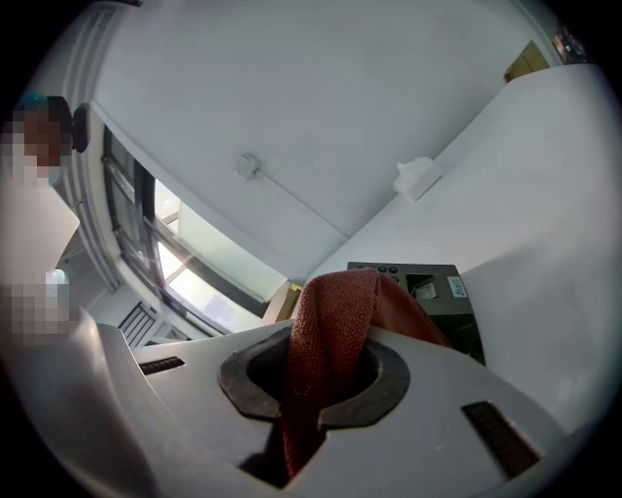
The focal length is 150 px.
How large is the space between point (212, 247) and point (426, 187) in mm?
1534

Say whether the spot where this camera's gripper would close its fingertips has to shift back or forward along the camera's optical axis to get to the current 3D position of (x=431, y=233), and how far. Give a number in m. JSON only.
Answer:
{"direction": "forward", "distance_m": 0.104}

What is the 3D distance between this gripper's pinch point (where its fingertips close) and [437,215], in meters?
0.277

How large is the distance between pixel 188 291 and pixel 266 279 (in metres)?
2.137

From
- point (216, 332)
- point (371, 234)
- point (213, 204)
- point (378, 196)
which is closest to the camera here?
point (371, 234)

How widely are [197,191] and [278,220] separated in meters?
0.452

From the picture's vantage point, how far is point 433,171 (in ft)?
0.803

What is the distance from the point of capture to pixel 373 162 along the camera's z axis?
423 mm

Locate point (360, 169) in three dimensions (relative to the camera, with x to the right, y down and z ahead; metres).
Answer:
(0.153, -0.261, 0.445)

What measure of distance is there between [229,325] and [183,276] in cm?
129.1

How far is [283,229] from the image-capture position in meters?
0.612

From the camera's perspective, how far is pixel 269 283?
1.301m

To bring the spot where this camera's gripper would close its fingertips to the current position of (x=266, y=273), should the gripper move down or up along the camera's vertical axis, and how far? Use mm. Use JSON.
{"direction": "down", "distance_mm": 175}

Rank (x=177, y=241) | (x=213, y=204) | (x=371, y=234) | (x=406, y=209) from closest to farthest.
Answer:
(x=406, y=209)
(x=371, y=234)
(x=213, y=204)
(x=177, y=241)

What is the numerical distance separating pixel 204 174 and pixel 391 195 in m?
0.787

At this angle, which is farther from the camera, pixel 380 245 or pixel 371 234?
pixel 371 234

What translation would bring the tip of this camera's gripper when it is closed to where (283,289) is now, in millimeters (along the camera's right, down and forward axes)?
(-151, 158, 614)

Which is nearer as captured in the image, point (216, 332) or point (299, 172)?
point (299, 172)

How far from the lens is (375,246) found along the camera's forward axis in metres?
0.353

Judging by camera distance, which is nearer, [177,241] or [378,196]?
[378,196]

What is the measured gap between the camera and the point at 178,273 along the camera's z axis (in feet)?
7.091

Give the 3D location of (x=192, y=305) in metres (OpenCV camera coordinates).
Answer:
(-2.178, 1.042, 2.083)

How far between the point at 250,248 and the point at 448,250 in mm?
711

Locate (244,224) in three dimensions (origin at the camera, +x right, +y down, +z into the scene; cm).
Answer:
(-31.9, -10.8, 62.7)

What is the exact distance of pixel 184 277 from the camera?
86.91 inches

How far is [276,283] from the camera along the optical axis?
128.3 centimetres

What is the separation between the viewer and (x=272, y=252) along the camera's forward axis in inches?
26.40
